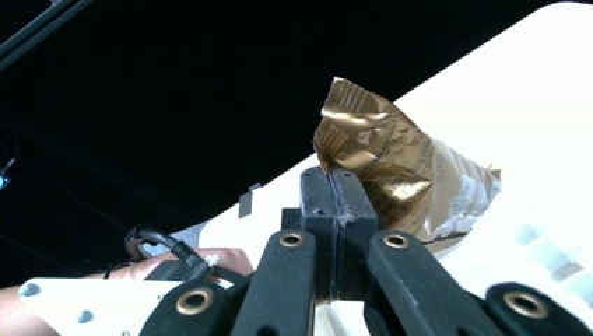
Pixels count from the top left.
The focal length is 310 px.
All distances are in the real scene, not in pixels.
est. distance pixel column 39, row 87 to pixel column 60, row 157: 10.2 inches
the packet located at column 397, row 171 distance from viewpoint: 4.6 inches
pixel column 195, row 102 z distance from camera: 40.6 inches
